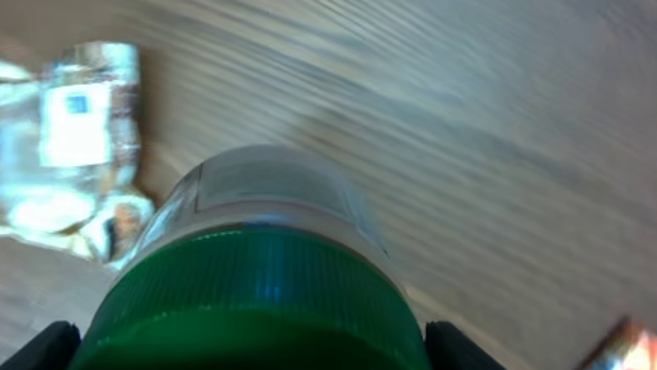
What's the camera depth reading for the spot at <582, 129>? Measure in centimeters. about 32.1 cm
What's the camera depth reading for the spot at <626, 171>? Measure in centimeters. about 32.5 cm
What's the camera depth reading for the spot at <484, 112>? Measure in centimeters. about 32.0 cm
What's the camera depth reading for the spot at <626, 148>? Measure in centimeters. about 32.3 cm
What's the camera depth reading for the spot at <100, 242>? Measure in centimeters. about 31.9 cm
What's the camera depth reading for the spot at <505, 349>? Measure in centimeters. about 34.2 cm
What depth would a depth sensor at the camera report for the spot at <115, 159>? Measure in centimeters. about 28.8 cm
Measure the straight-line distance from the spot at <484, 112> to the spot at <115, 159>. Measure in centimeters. about 23.2 cm
